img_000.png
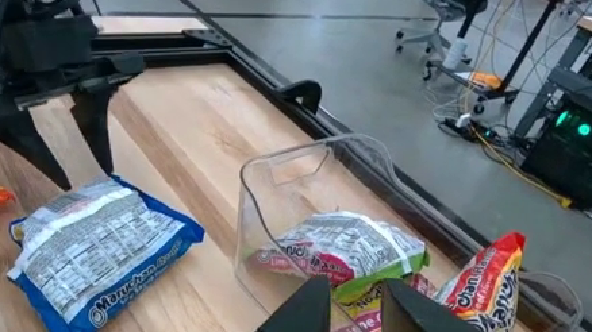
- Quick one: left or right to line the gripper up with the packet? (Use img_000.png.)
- Left.
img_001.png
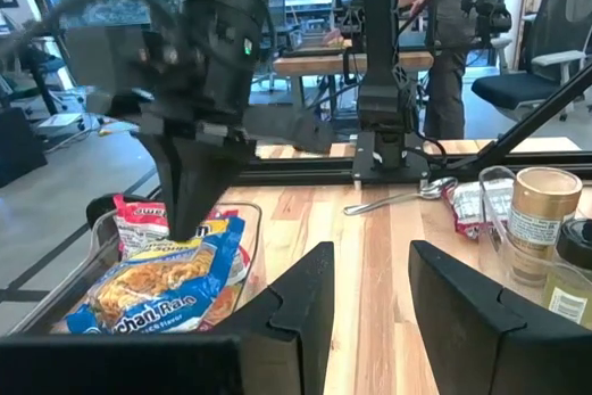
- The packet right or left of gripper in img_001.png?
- Left.
